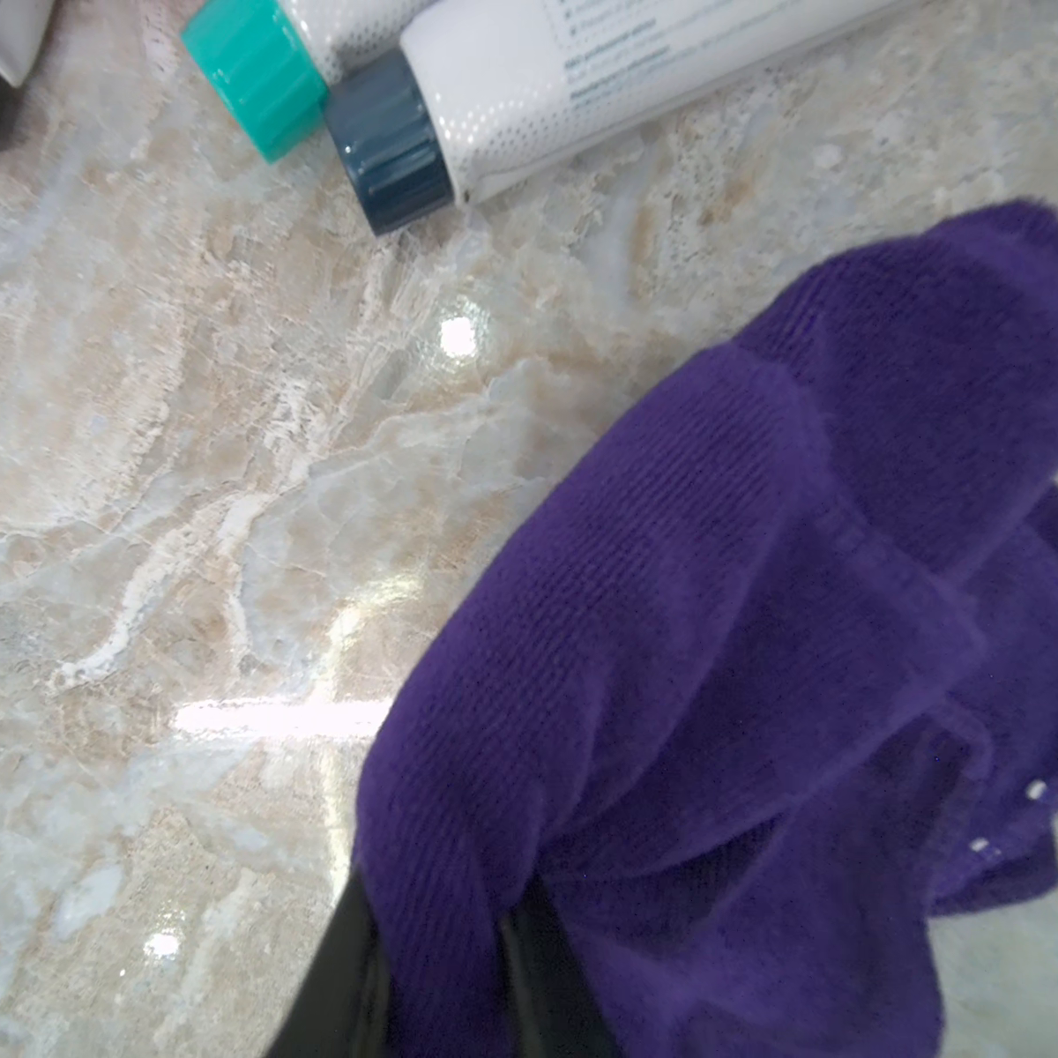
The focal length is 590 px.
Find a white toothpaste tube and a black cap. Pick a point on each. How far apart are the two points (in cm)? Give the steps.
White toothpaste tube: pixel (510, 82), depth ≈ 11.5 cm
Black cap: pixel (380, 126), depth ≈ 11.5 cm
Gap in the image plane ≈ 2.6 cm
Depth gap = 11.5 - 11.5 = 0.0 cm
Straight-line distance = √(gap in the image plane² + depth gap²) = √(2.6² + 0.0²) = 2.6 cm
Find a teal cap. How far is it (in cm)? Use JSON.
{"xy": [245, 46], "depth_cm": 11.6}
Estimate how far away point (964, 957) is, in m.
0.164
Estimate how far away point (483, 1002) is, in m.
0.072
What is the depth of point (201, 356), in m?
0.159
